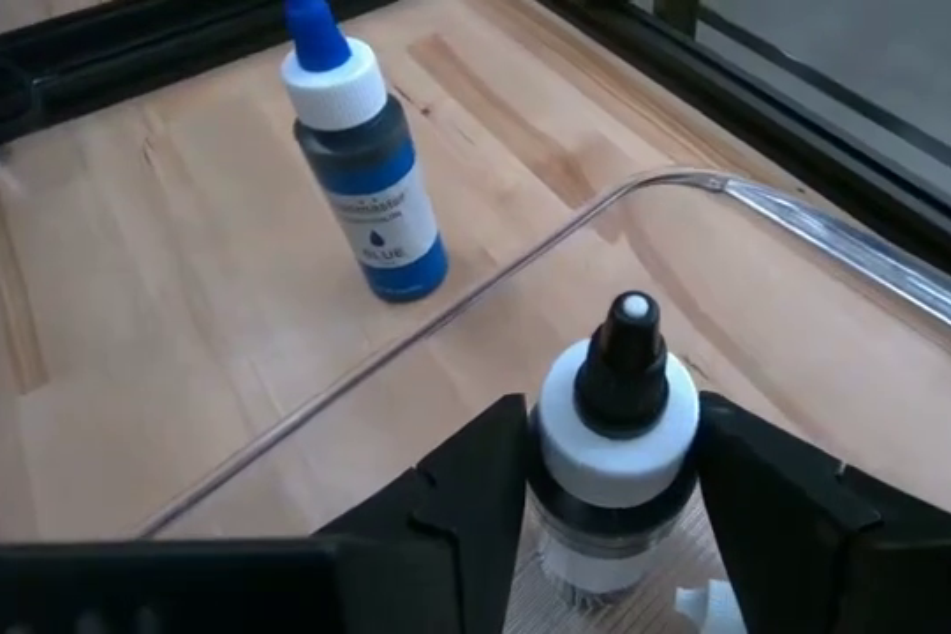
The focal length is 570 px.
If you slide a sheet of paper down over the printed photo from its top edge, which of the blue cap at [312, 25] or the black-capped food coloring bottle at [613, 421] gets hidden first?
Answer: the blue cap
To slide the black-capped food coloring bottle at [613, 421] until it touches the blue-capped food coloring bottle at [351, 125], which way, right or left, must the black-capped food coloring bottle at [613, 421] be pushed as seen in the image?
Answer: left
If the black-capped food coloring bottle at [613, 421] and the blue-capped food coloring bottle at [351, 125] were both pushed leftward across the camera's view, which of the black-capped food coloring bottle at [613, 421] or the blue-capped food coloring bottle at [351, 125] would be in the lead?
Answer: the blue-capped food coloring bottle
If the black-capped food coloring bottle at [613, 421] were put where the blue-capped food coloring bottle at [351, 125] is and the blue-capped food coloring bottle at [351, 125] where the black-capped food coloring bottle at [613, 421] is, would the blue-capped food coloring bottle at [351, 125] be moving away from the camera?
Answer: no
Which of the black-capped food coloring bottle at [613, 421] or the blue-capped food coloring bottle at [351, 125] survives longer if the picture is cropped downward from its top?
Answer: the black-capped food coloring bottle
